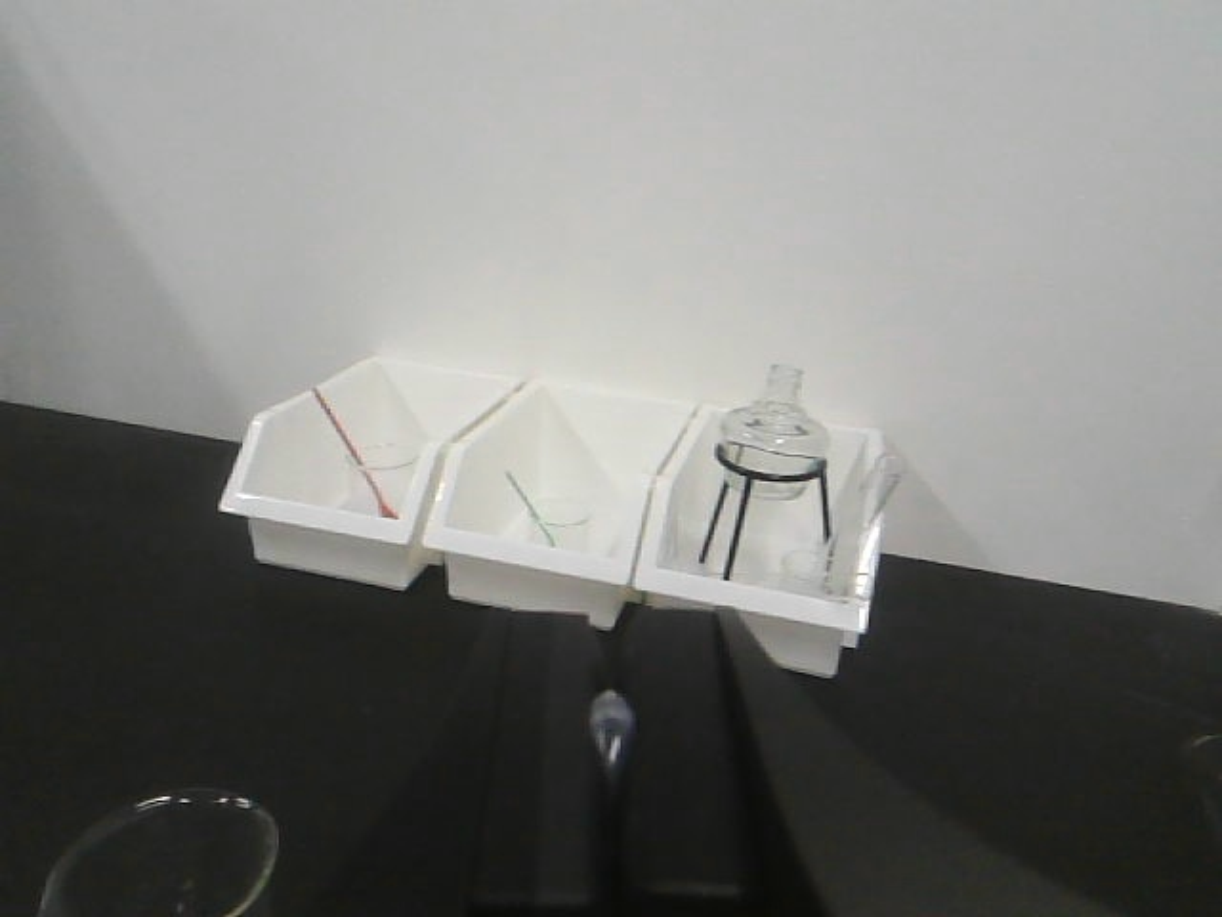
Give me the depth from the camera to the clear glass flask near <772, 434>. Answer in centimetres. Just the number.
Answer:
64.6
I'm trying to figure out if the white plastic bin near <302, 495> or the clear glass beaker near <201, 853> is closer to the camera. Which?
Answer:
clear glass beaker
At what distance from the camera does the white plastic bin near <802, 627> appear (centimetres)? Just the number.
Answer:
61.3
